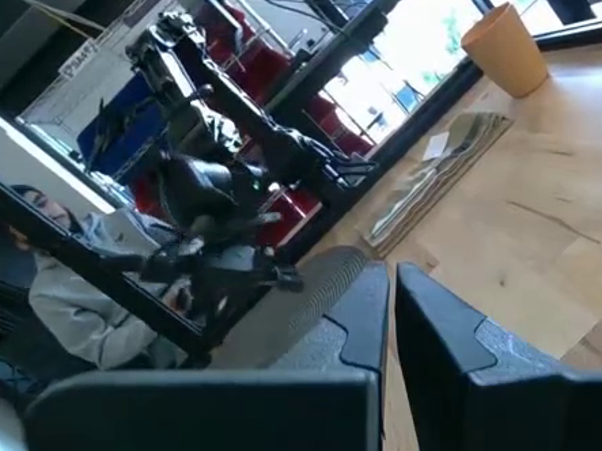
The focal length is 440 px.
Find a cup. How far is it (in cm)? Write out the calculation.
Pixel: (499, 45)
Endpoints: (482, 19), (534, 88)
Size in pixels = √((534 − 482)² + (88 − 19)²) = 86 px
Real size ≈ 11.6 cm
Depth = focal length × real size / size in pixels = 440 × 11.6 / 86 = 59.3 cm
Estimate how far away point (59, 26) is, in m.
3.15
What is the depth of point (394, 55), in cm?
342.5
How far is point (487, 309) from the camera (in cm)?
34.1
